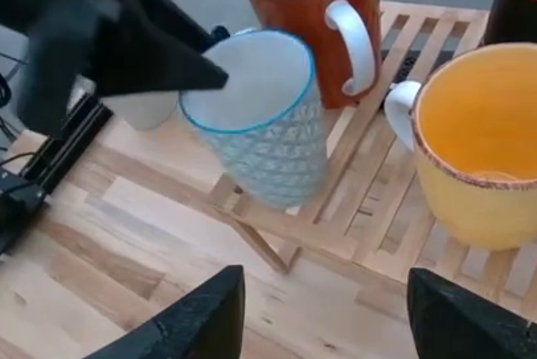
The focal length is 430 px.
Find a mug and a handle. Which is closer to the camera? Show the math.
Mug: pixel (504, 125), depth: about 23.5 cm
Handle: pixel (343, 19), depth: about 26.7 cm
Compare the depths: 23.5 < 26.7
Answer: mug
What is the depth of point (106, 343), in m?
0.532
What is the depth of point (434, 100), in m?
0.218
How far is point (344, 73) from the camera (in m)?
0.326
